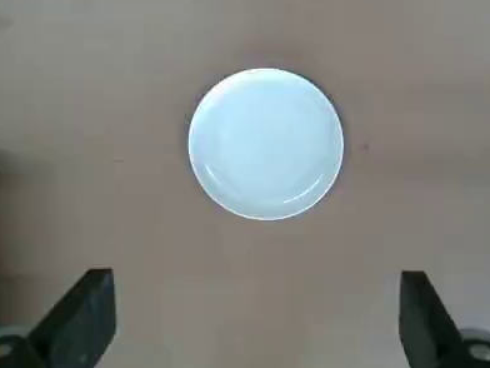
(1) 44 centimeters of clearance, enough for the plate? Write 1 for yes and 0 for no.
Solution: 1
